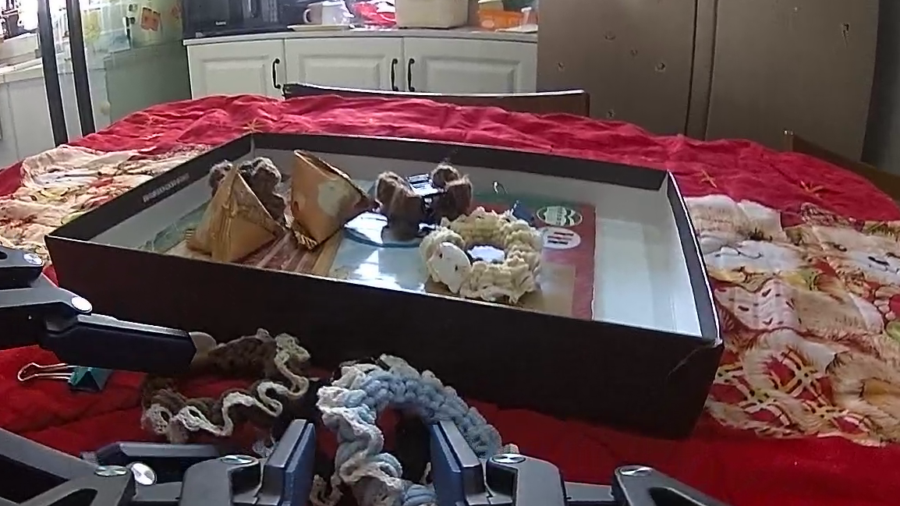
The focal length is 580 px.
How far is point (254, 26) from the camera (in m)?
1.93
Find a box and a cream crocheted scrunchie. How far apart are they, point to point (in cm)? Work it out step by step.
Box: pixel (636, 366), depth ≈ 18.2 cm
Cream crocheted scrunchie: pixel (484, 281), depth ≈ 26.2 cm
Difference across the image ≈ 4.9 cm
Depth difference = 26.2 - 18.2 = 8.0 cm
Total distance = √(difference across the image² + depth difference²) = √(4.9² + 8.0²) = 9.4 cm
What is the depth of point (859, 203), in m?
0.39
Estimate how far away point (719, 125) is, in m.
1.19
